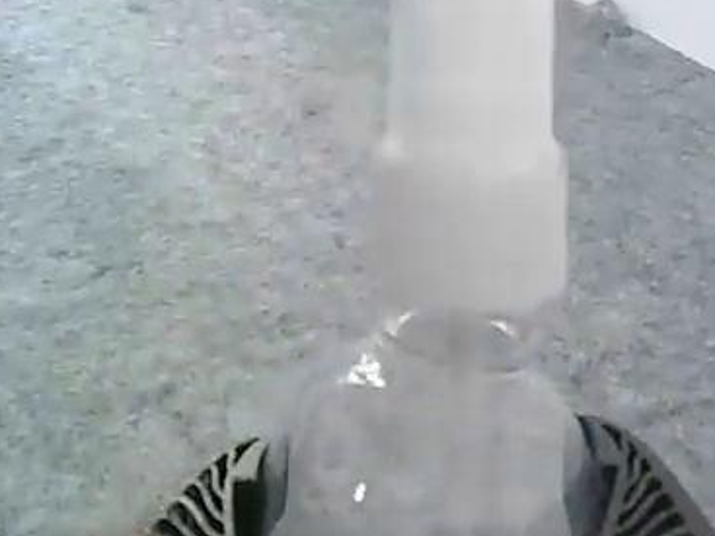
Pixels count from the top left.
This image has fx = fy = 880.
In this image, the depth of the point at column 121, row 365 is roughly 13.9 inches.
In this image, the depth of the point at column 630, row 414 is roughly 13.5 inches.
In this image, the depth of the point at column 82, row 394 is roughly 13.4 inches.
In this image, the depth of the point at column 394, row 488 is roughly 4.9 inches.
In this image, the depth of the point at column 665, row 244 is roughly 16.9 inches.
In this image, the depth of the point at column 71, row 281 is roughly 15.2 inches.
